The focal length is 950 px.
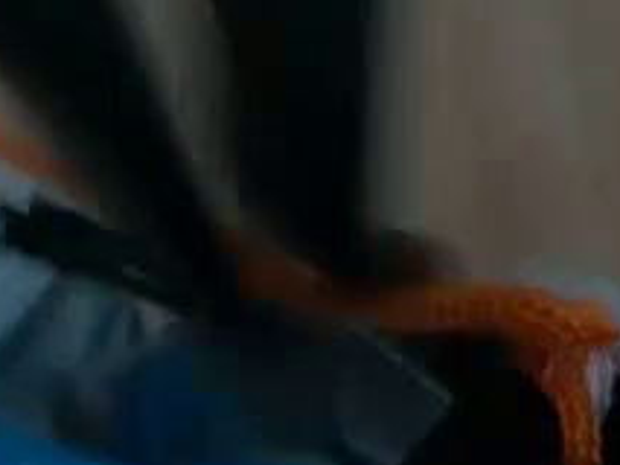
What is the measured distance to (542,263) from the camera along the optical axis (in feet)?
1.09

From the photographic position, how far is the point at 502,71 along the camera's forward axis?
340 millimetres

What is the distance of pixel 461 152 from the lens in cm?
34.1

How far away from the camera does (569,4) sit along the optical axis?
33.6 cm

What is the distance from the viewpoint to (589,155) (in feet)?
1.08

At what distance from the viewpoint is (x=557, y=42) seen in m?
0.34

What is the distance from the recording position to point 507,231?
335 millimetres

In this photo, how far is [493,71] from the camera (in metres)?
0.34
